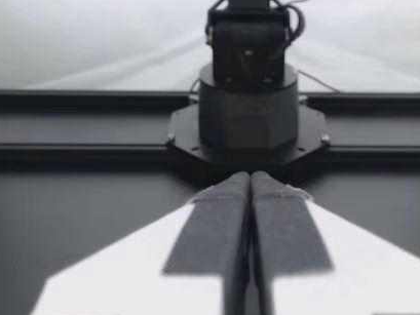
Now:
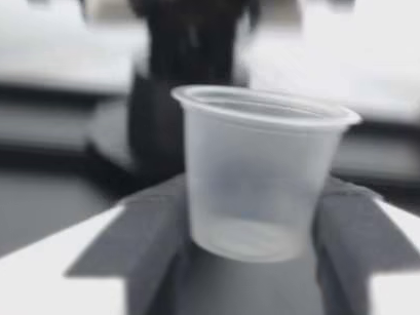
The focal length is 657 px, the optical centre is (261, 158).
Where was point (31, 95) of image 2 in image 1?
[109, 101]
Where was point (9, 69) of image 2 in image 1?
[83, 76]
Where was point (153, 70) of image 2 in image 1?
[216, 80]
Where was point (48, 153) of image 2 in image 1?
[136, 153]
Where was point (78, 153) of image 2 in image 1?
[161, 151]
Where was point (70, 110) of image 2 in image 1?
[144, 111]
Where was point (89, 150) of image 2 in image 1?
[170, 149]
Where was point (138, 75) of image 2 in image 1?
[204, 83]
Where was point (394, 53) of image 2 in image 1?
[418, 37]
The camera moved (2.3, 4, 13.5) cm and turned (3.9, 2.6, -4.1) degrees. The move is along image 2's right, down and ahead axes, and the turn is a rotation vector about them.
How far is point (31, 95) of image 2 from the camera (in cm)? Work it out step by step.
Match in image 1: (109, 101)
Lens distortion: small
With the camera's turn undone = (109, 101) rotated by (-3.9, -2.6, 4.1) degrees = (81, 134)
Disparity in x = 81 − 31 = 50 px
Pixels from centre = 81 − 261 = -180 px
Depth = (focal length × move right − pixels from centre × move ahead) ÷ disparity = (657 × 2.3 − (-180) × 13.5) ÷ 50 = (1511.1 − (-2430)) ÷ 50 = 3941.1 ÷ 50 = 78.8 cm
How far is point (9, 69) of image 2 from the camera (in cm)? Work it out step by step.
Match in image 1: (83, 76)
Lens distortion: small
With the camera's turn undone = (83, 76) rotated by (-3.9, -2.6, 4.1) degrees = (57, 107)
Disparity in x = 57 − 9 = 48 px
Pixels from centre = 57 − 261 = -204 px
Depth = (focal length × move right − pixels from centre × move ahead) ÷ disparity = (657 × 2.3 − (-204) × 13.5) ÷ 48 = (1511.1 − (-2754)) ÷ 48 = 4265.1 ÷ 48 = 88.9 cm
